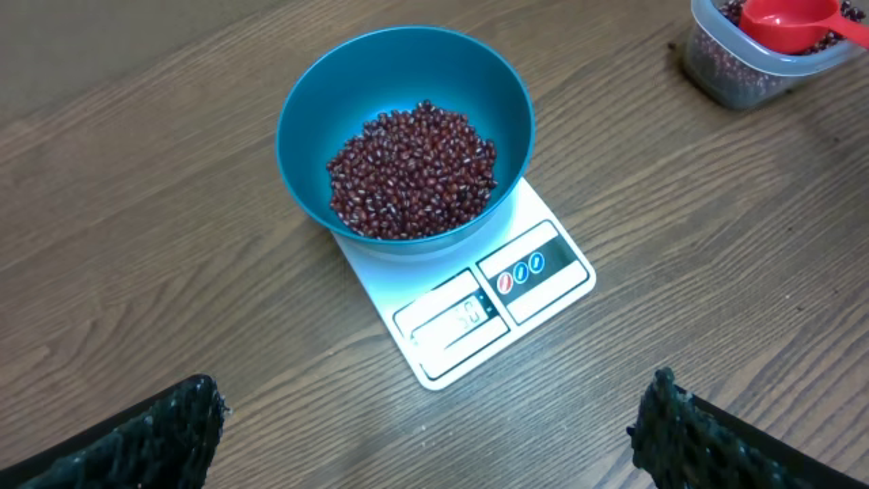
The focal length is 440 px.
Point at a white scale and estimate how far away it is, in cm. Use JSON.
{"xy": [463, 298], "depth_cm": 32.4}
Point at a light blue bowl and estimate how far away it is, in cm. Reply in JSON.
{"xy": [405, 65], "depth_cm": 33.8}
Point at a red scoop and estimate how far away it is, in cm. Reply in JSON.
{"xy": [785, 25], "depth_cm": 34.5}
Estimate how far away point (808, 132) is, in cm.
37.9
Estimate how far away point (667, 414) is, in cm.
8.5
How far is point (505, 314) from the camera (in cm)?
32.1
